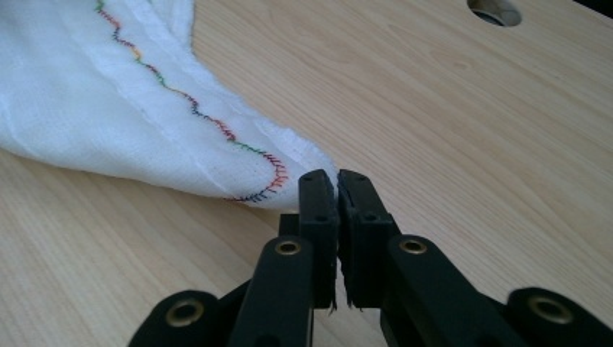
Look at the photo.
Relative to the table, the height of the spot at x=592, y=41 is 0 centimeters.
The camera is 14 centimeters above the table.
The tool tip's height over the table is 4 centimeters.
